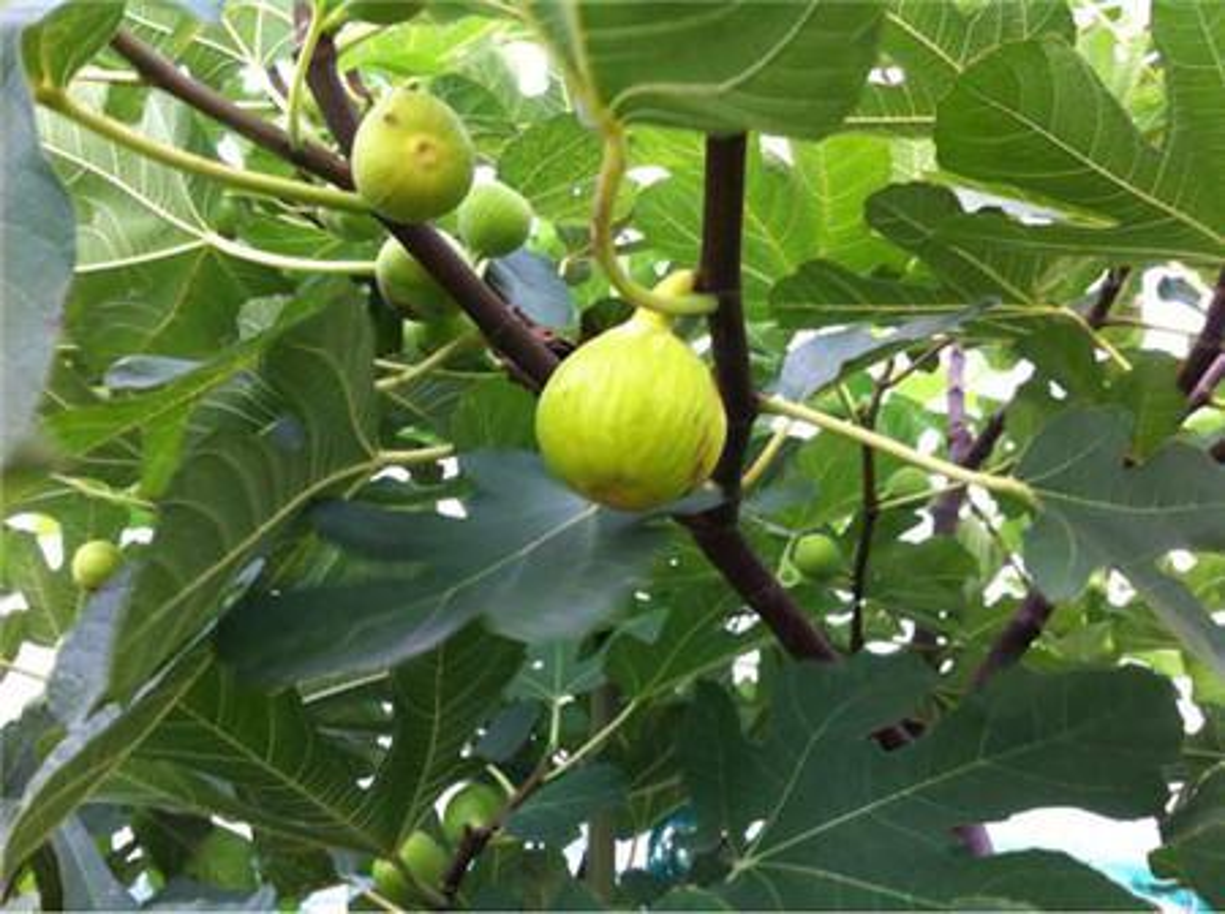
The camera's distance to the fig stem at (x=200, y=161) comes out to sixty-three centimetres.
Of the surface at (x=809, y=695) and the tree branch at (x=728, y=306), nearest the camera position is the tree branch at (x=728, y=306).
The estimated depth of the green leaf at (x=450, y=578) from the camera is sixty-five centimetres.
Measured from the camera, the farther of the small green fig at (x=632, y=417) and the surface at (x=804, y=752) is the surface at (x=804, y=752).
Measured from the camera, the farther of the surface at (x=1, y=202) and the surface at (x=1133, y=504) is the surface at (x=1133, y=504).
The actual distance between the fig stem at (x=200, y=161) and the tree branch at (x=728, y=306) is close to fifteen centimetres.
